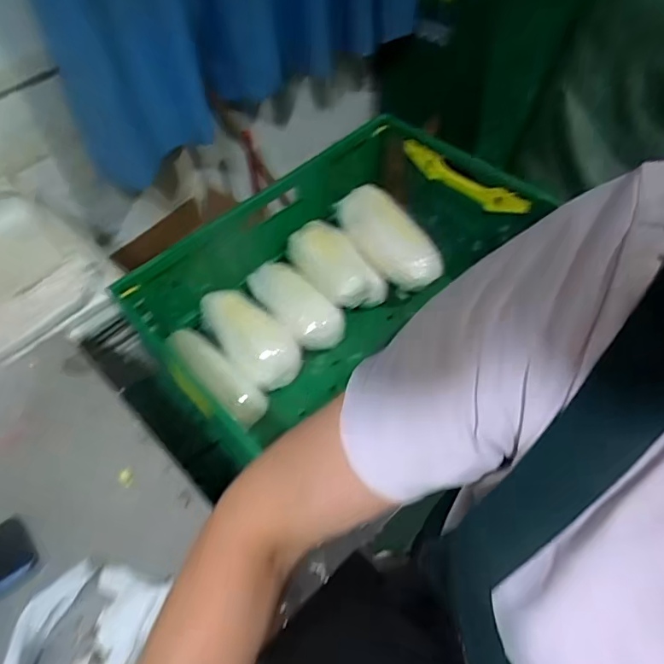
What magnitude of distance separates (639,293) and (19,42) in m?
1.02

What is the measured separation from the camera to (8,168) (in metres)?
0.92

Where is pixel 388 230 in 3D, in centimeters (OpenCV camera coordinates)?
(9.8, -17.6, 88.3)

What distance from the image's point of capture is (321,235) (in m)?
0.88

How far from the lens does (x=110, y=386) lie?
698 millimetres

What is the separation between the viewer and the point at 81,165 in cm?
103.3

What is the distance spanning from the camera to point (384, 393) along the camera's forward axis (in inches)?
9.75

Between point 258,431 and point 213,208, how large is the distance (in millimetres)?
768

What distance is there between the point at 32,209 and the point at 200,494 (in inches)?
22.18

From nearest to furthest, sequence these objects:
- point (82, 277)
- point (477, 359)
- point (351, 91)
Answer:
point (477, 359) → point (82, 277) → point (351, 91)

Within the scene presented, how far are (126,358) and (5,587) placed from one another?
0.45m

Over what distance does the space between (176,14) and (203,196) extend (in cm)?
47.9

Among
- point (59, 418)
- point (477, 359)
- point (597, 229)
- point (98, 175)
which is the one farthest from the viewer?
point (98, 175)

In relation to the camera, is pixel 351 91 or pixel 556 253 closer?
pixel 556 253

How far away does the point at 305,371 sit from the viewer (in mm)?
848

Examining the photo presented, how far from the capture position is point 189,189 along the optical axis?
48.97 inches

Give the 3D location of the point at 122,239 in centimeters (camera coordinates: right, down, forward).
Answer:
(-49.2, -21.7, 119.9)

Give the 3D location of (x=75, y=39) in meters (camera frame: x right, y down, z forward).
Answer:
(-0.426, -0.485, 0.848)

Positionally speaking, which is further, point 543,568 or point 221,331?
point 221,331

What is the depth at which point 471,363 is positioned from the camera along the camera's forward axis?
222 mm

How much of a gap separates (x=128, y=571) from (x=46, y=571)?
109mm

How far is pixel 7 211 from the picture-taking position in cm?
79.0

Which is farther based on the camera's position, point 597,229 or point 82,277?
point 82,277
